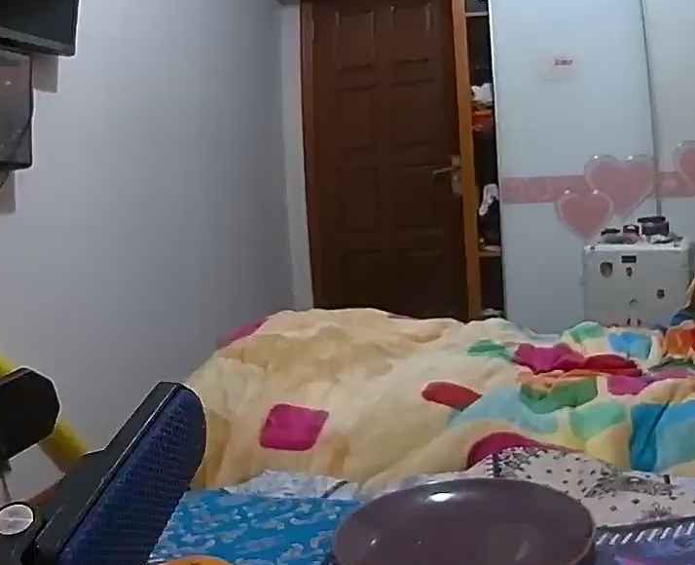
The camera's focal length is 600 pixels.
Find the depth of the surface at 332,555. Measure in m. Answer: Around 0.45 m
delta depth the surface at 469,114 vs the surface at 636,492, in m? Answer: Around 1.71 m
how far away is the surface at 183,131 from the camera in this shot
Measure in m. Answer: Around 2.18 m
